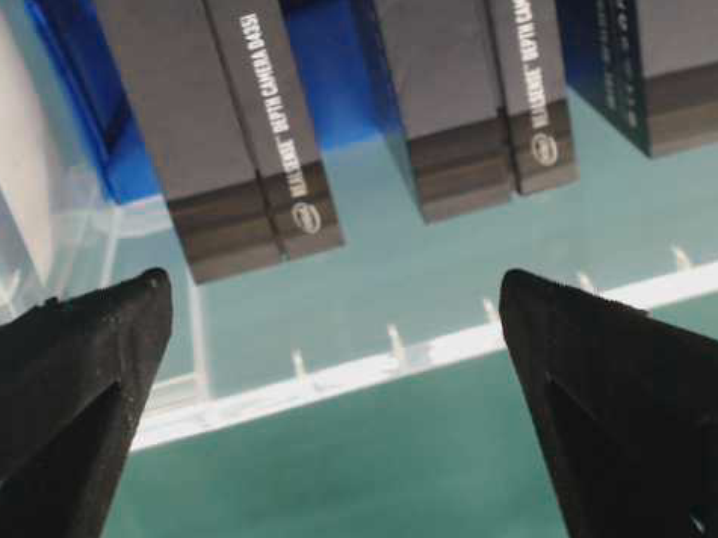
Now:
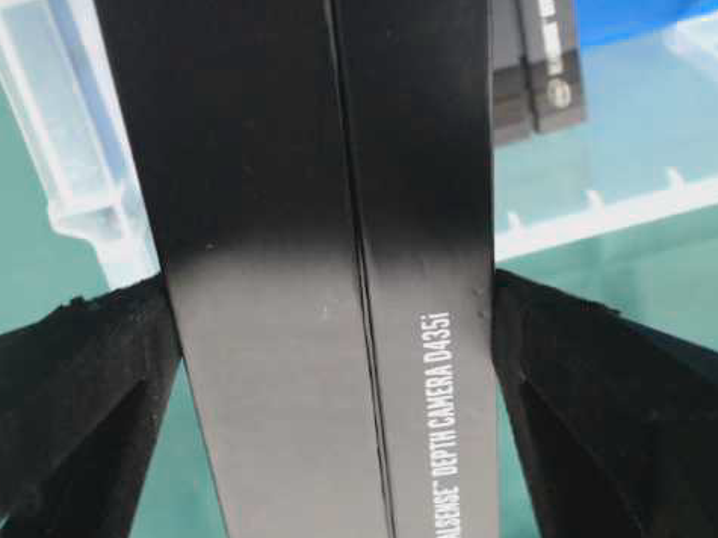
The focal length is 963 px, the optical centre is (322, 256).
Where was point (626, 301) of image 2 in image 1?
hidden
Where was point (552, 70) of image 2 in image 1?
[535, 127]
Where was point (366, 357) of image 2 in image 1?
out of view
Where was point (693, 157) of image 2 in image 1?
[701, 233]
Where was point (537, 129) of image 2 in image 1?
[518, 195]
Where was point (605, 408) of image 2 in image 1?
on the gripper
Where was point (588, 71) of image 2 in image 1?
[580, 116]
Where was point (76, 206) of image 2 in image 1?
out of view
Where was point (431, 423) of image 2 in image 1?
out of view
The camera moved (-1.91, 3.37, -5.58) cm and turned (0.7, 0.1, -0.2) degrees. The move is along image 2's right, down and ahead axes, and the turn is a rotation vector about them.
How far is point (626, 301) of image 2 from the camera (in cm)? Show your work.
Same point in image 1: hidden, so can't triangulate
Depth: about 55.7 cm
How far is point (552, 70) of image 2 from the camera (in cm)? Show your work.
Same point in image 1: (535, 127)
Lens distortion: small
Without the rotation = (535, 127) rotated by (-0.7, -0.1, 0.2) degrees = (533, 140)
Disparity in y = 140 - 70 = 70 px
Pixels from centre = 140 - 256 = -116 px
Depth = (focal length * move down - pixels from centre * move ahead) / disparity = (963 * 3.37 - (-116) * (-5.58)) / 70 = (3245.31 - 647.28) / 70 = 2598.03 / 70 = 37.1 cm
